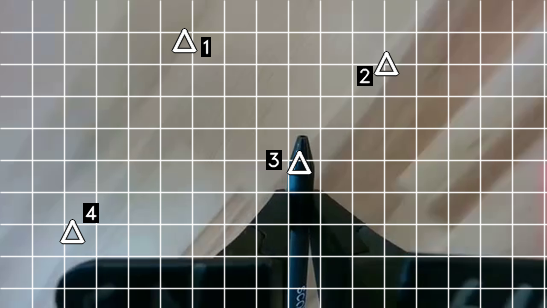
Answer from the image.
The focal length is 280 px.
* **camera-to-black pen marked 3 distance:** 0.102 metres
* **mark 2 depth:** 0.118 metres
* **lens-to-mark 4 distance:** 0.118 metres
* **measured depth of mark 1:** 0.107 metres
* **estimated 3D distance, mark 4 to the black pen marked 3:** 0.102 metres
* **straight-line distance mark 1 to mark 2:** 0.084 metres
